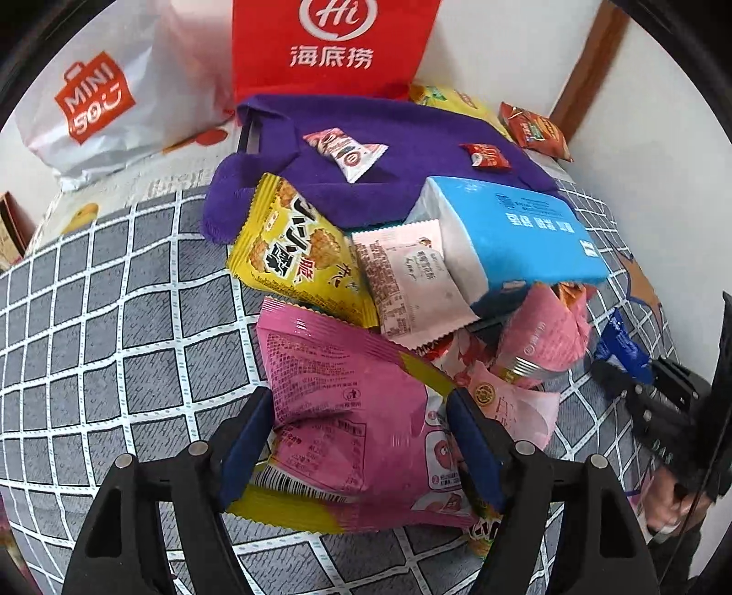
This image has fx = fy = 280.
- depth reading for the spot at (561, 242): 0.155 meters
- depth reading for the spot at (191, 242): 0.166 meters
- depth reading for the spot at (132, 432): 0.107 meters
